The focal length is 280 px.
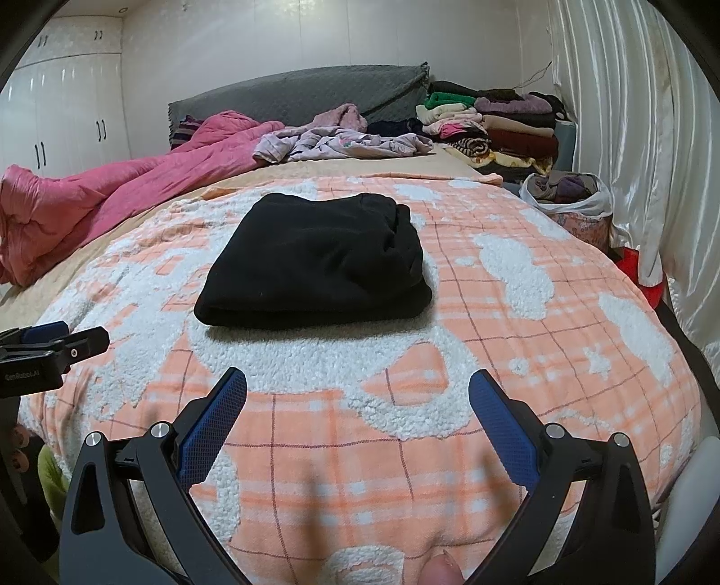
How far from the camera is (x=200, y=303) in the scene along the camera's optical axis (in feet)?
0.687

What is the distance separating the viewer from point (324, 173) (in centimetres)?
74.5

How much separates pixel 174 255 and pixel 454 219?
1.473 ft

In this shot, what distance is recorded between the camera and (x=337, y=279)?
213 mm

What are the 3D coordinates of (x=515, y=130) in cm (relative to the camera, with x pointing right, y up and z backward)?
(95.9, 100.8, -125.6)

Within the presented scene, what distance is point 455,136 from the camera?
54.07 inches

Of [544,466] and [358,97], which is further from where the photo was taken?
[358,97]

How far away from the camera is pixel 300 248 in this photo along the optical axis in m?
0.220

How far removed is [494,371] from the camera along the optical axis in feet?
0.575

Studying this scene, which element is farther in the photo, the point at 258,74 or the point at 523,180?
the point at 258,74

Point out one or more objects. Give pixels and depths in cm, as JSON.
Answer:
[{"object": "orange-and-white blanket", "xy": [518, 351], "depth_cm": 19.0}]

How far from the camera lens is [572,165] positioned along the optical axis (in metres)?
1.217

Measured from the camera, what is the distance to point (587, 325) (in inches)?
8.18

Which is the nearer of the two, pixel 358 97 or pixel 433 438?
pixel 433 438

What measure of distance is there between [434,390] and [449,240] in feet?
0.754

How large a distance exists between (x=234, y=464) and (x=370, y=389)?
0.104 metres

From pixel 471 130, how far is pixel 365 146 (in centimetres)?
88.9

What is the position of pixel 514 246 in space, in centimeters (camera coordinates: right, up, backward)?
(21.1, 6.6, -32.8)
